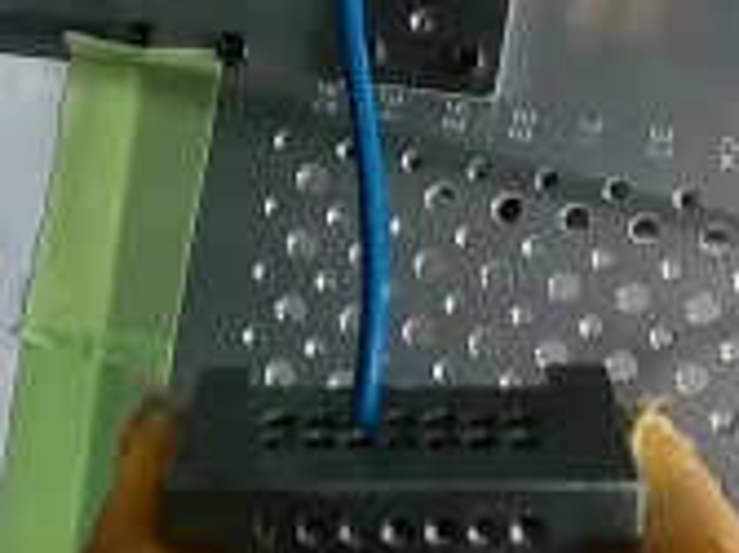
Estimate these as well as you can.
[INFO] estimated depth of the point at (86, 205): 418 mm.
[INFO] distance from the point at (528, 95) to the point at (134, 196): 125 mm.
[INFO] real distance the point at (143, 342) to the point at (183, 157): 59 mm.
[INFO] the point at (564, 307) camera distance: 385 mm.
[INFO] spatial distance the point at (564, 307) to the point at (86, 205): 152 mm.
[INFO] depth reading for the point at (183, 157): 411 mm.
